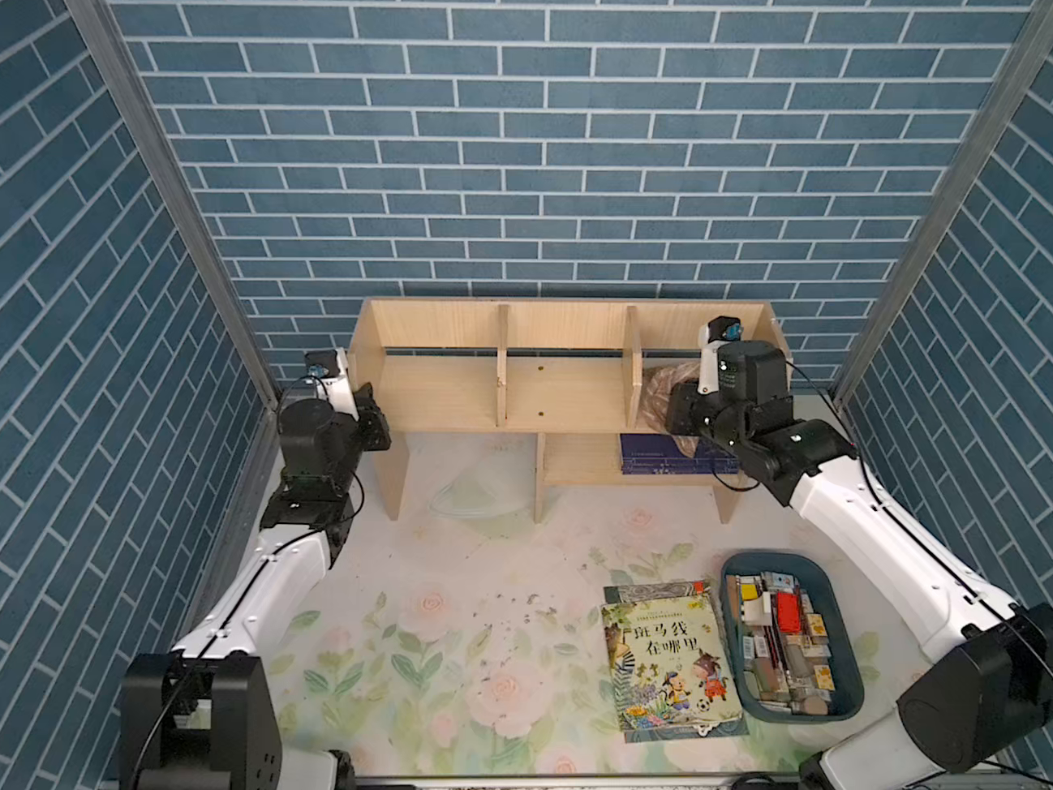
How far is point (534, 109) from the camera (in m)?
0.84
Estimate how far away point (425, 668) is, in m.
0.88
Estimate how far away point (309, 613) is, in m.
0.92
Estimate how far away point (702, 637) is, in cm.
89.5
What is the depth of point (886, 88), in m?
0.83
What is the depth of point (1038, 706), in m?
0.45
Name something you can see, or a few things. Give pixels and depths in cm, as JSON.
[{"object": "children's picture book", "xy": [673, 674], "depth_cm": 86.0}, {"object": "teal tray of items", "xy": [795, 656], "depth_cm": 86.1}]
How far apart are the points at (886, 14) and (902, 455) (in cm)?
68.6
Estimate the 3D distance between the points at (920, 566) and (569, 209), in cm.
72.5
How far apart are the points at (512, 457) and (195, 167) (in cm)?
68.9
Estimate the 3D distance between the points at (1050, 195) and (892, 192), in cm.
22.0
